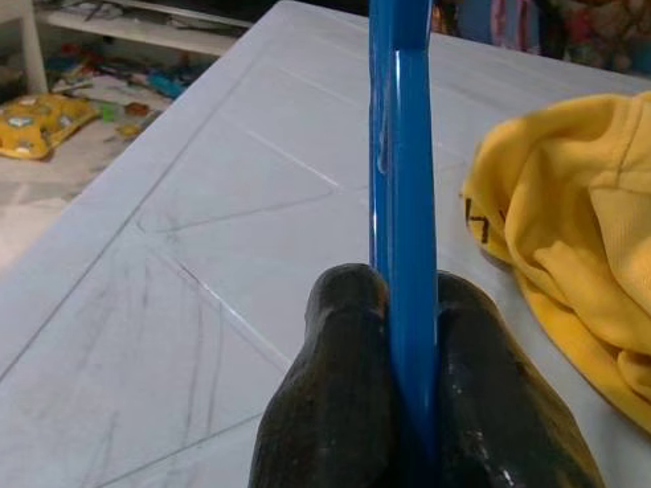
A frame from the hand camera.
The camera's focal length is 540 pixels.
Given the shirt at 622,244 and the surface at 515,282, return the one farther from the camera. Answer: the surface at 515,282
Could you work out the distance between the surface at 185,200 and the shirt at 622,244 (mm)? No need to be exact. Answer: approx. 200 millimetres
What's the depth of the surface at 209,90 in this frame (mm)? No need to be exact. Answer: approx. 412 millimetres
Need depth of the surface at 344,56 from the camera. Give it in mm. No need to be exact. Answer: approx. 554 millimetres
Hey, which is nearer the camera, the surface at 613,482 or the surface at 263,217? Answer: the surface at 613,482
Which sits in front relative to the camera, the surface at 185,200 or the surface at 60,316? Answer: the surface at 60,316
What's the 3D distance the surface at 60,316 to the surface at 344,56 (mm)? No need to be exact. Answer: approx. 433 millimetres
